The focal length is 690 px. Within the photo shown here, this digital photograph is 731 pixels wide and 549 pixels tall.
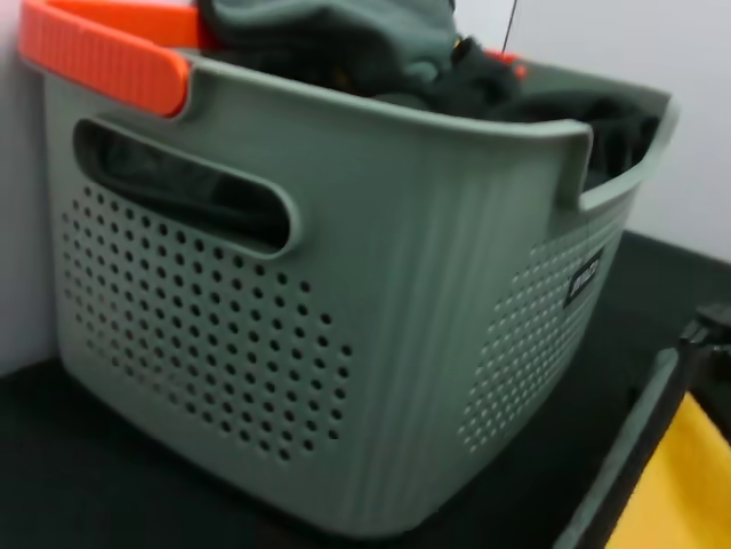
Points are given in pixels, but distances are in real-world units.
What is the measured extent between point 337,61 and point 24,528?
0.314 meters

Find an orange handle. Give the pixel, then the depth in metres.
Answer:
(107, 50), 0.277 metres

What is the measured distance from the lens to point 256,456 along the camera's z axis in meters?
0.311

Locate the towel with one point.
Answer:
[684, 480]

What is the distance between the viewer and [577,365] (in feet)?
1.663

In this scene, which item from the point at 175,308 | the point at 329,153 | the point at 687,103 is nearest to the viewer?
the point at 329,153

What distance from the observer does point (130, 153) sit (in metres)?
0.294

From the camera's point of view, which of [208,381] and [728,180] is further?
[728,180]

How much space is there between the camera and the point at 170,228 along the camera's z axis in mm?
294

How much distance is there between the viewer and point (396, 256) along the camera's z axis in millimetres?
248

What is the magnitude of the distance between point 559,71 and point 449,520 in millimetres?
345

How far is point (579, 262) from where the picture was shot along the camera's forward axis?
35.7cm

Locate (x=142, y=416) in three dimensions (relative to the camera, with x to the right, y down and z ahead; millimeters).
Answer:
(-106, 69, 346)

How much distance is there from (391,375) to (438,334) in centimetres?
2.4

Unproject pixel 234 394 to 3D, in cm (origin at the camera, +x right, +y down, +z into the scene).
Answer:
(-5.4, 5.1, 30.4)

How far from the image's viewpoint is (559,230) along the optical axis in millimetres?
305

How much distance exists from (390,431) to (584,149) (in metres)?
0.132

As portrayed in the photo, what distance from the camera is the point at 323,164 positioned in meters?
0.246

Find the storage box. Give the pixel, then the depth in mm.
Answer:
(343, 343), 269 mm

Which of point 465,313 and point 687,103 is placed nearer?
point 465,313
